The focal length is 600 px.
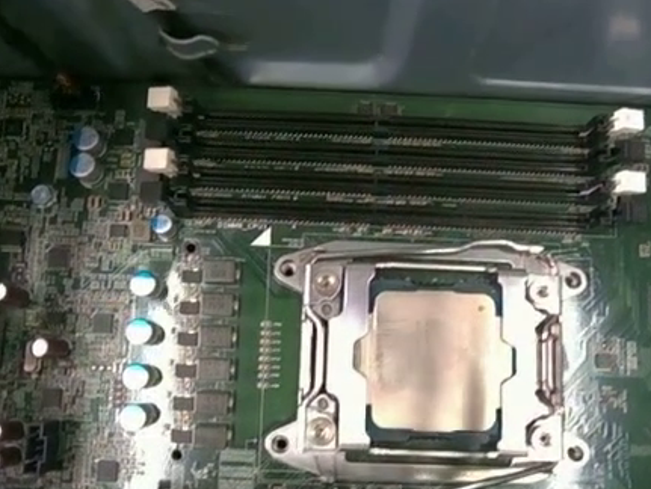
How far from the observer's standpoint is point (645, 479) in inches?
7.20

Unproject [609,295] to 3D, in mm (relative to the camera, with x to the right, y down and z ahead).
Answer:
(94, 17, 195)

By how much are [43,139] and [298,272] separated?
0.097 metres

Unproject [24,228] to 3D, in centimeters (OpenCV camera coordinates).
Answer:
(-9.8, -0.5, 19.8)

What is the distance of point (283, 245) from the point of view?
0.197 metres

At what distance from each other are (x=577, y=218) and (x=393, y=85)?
0.249 feet

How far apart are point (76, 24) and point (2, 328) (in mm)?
96

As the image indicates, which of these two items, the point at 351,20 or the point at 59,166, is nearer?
the point at 351,20

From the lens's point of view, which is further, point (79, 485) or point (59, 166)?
point (59, 166)

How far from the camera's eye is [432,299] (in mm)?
186

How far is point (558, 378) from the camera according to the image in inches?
7.25

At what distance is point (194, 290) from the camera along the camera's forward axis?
0.194 m

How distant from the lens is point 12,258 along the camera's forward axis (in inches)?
7.69

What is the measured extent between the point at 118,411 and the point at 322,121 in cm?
11.4

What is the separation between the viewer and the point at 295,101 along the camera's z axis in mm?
207

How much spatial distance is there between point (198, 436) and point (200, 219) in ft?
0.227

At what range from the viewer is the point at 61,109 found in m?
0.207

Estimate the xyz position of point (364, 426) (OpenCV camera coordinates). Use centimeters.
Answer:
(1.2, 5.6, 18.0)

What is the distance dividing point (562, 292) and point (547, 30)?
0.263ft

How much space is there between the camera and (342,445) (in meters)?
0.179

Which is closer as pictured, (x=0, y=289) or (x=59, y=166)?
(x=0, y=289)
